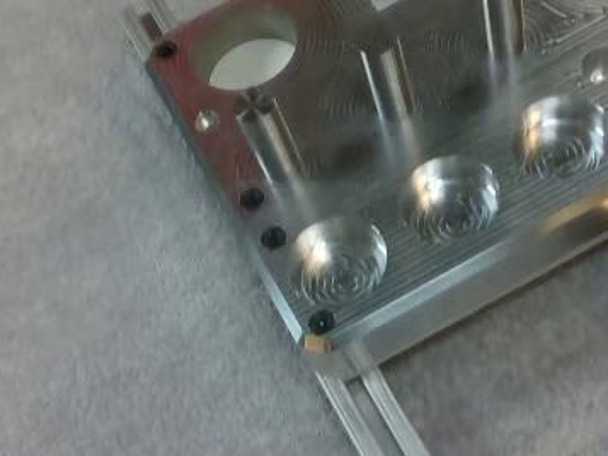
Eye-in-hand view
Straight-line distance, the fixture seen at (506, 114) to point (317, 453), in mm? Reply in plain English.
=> The 3D distance between the fixture seen at (506, 114) and point (317, 453) comes to 164 millimetres.
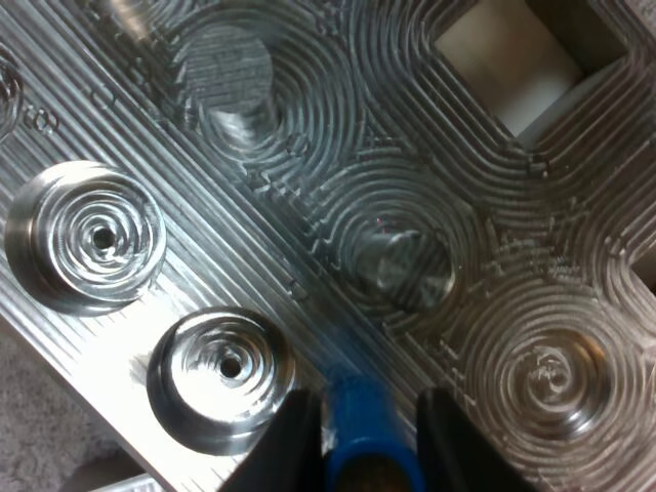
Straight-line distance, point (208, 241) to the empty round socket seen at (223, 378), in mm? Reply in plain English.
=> The 3D distance between point (208, 241) and the empty round socket seen at (223, 378) comes to 39 millimetres.
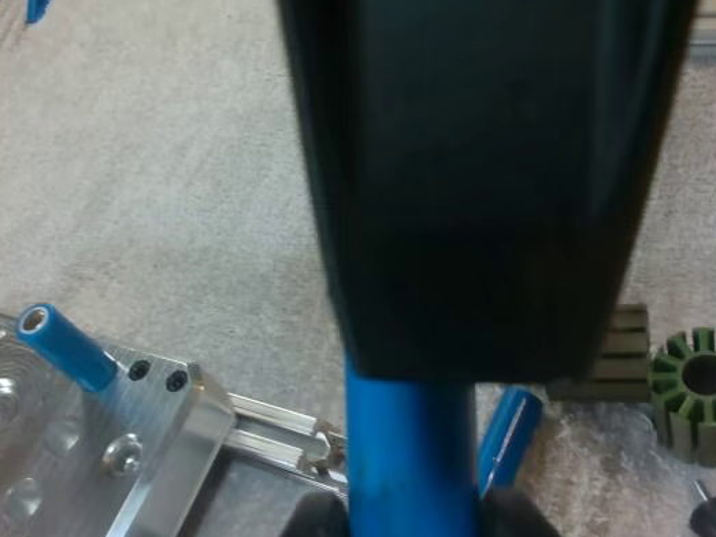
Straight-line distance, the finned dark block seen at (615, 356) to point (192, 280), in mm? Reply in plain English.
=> The 3D distance between the finned dark block seen at (615, 356) and point (192, 280) comes to 245 millimetres.
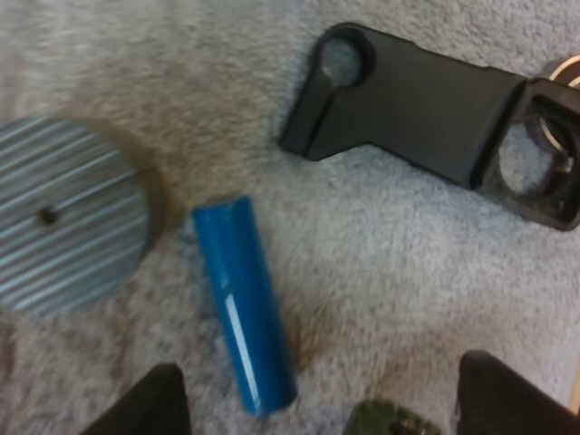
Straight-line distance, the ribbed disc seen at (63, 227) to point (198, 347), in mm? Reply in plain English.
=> The 3D distance between the ribbed disc seen at (63, 227) and point (198, 347) comes to 61 millimetres.
